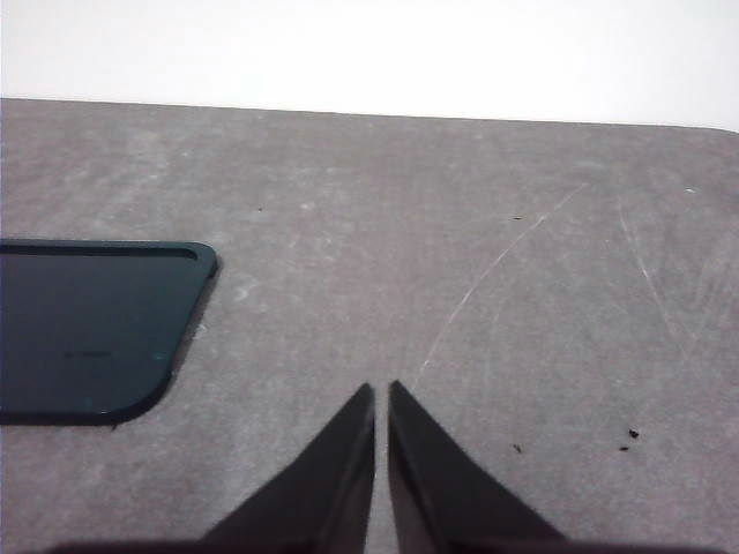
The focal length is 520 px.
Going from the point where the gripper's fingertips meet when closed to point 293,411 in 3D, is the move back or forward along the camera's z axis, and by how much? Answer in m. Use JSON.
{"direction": "forward", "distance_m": 0.145}

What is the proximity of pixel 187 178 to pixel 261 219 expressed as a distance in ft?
0.37

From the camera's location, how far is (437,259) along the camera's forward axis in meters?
0.40

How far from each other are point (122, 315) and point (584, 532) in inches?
10.82

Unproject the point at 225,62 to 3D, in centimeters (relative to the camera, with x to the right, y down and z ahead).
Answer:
(-19.2, -26.7, 65.6)

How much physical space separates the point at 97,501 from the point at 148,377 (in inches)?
2.66

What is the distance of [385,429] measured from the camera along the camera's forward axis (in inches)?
10.28

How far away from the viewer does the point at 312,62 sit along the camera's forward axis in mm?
659

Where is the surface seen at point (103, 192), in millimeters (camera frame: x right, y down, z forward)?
(-244, -74, 464)

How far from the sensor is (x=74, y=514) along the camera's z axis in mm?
216

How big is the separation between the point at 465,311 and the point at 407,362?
67mm

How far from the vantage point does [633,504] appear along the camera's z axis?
234mm

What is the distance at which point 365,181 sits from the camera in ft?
1.69

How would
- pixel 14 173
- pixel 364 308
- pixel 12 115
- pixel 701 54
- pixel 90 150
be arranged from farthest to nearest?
pixel 701 54 → pixel 12 115 → pixel 90 150 → pixel 14 173 → pixel 364 308

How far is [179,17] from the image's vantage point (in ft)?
2.06

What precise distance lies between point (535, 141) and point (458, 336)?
40.4 cm

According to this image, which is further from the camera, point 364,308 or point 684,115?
point 684,115

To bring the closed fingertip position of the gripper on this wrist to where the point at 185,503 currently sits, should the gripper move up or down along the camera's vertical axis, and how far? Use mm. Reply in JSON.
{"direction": "down", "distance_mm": 68}

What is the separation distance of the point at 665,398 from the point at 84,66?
0.72 metres

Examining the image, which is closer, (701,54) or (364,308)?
(364,308)

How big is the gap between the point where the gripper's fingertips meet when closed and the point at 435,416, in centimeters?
15.7

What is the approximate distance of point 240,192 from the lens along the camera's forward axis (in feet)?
1.57

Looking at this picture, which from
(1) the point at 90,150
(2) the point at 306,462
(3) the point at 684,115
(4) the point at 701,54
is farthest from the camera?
(3) the point at 684,115

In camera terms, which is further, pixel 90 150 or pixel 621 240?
pixel 90 150

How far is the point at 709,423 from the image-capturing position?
27.7 centimetres

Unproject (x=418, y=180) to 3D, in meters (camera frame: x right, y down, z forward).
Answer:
(0.040, -0.096, 0.525)

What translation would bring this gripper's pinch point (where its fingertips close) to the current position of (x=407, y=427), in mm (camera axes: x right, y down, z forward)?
(4, -1, -25)
